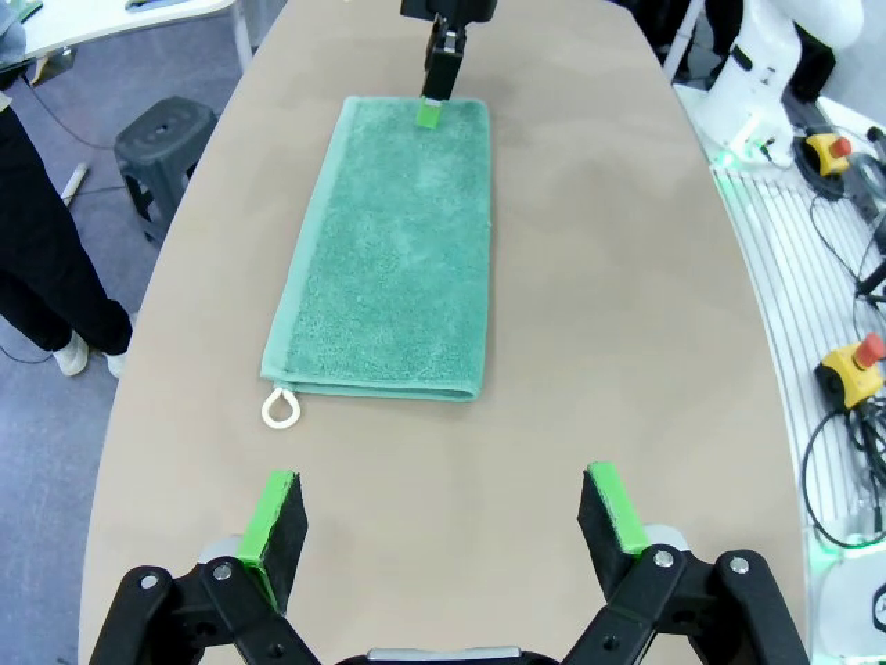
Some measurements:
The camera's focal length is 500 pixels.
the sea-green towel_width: 173mm
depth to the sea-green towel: 441mm
